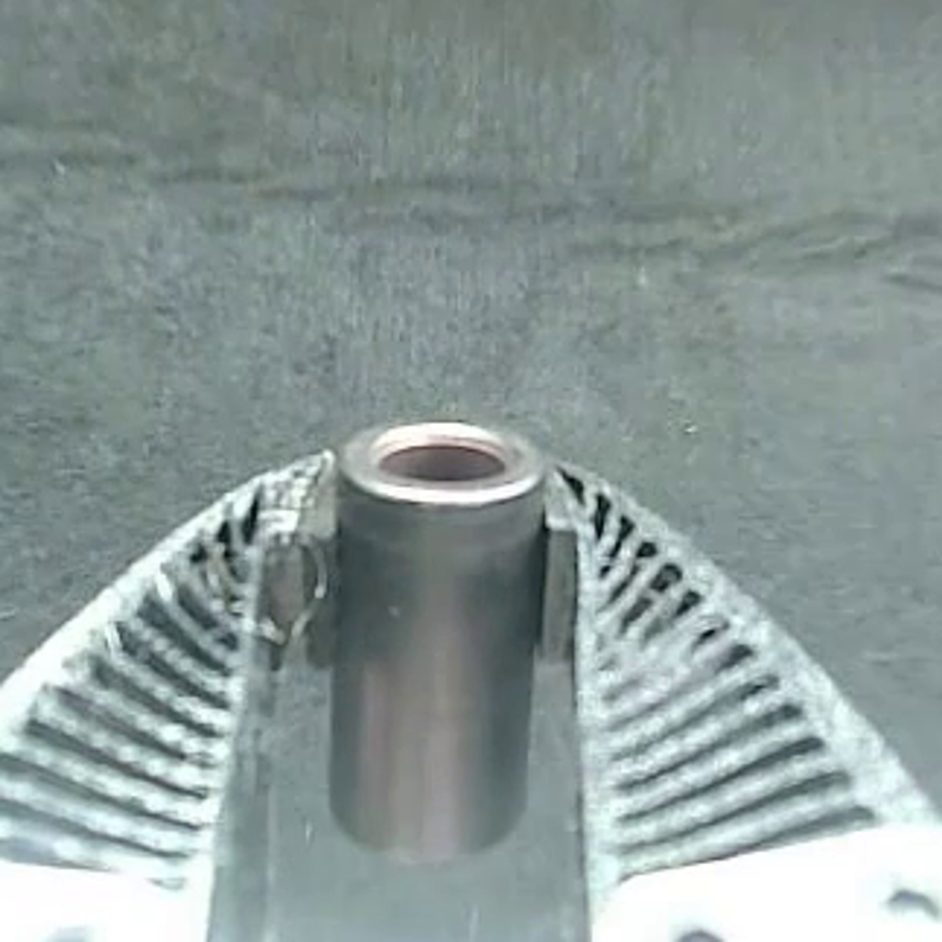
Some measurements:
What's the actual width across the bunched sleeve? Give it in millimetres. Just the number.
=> not in view
